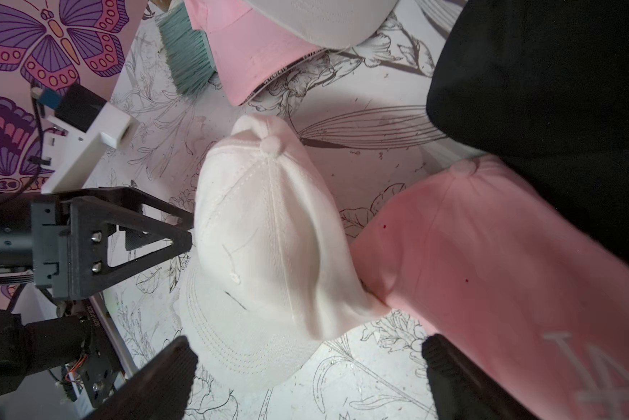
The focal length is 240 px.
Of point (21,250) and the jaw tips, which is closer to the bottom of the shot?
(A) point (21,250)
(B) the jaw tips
B
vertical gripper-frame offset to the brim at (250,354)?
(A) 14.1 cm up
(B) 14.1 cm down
B
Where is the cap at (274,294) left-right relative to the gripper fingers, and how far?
1.9 cm to the left
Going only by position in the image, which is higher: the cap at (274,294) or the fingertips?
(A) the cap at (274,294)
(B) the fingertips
A
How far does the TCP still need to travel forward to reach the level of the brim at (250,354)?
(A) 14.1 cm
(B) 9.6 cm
B
